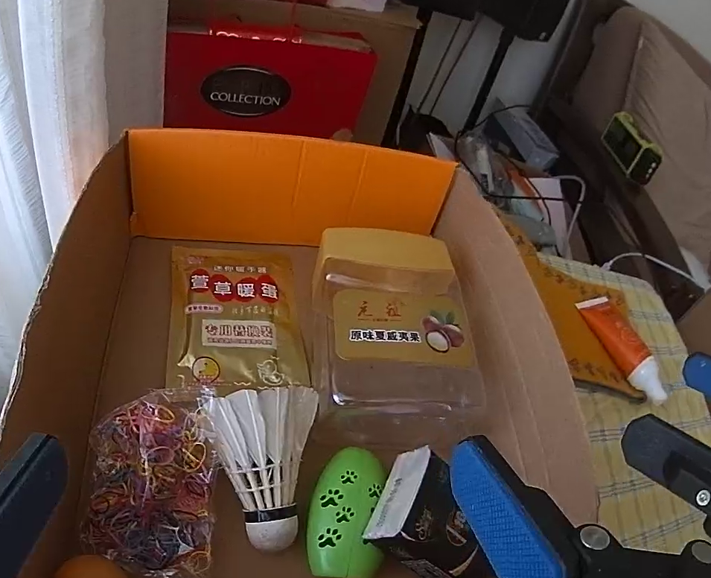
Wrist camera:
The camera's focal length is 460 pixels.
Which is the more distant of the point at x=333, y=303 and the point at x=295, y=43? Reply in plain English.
Ranking the point at x=333, y=303 and the point at x=295, y=43 by depth, the farther comes out as the point at x=295, y=43.

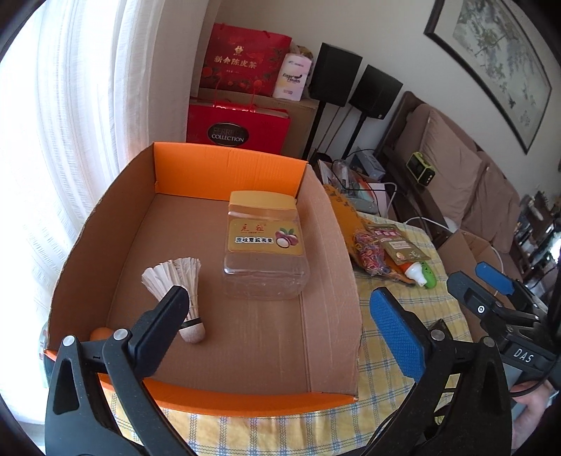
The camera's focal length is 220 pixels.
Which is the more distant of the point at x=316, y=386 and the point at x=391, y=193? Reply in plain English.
Ranking the point at x=316, y=386 and the point at x=391, y=193 by depth, the farther comes out as the point at x=391, y=193.

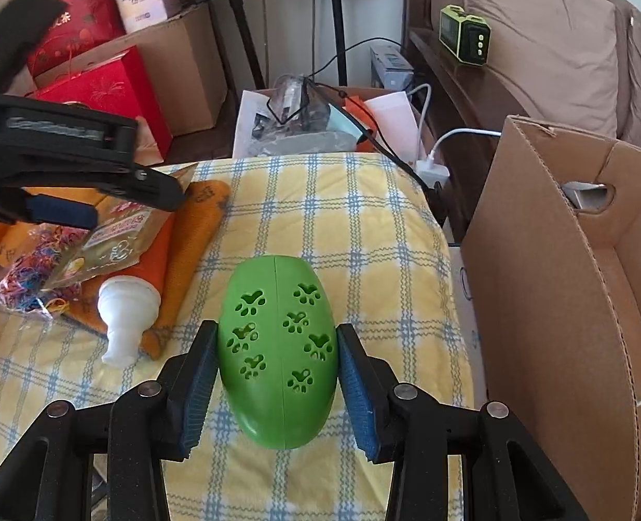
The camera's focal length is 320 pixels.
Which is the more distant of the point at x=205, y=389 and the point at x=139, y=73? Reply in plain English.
Ranking the point at x=205, y=389 and the point at x=139, y=73 by depth, the farther comes out as the point at x=139, y=73.

